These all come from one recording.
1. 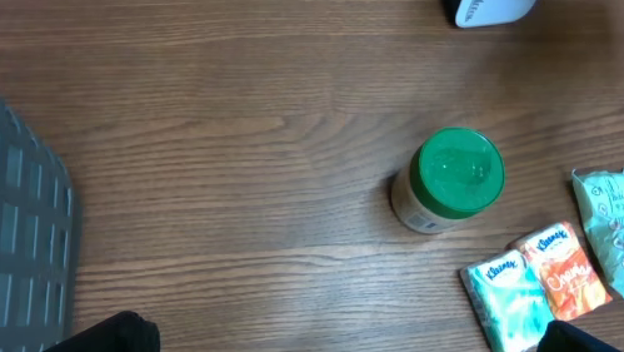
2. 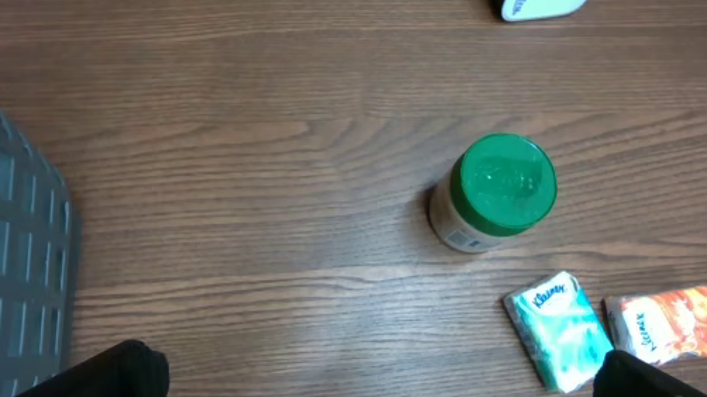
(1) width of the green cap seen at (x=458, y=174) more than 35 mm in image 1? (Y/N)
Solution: Y
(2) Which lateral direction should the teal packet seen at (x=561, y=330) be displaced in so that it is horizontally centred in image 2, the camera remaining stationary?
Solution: left
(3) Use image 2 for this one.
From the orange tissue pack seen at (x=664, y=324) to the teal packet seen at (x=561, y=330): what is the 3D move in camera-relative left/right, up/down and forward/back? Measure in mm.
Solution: 80 mm to the left, then 1 mm down, then 9 mm back
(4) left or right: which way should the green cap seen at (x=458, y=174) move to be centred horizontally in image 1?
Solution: left
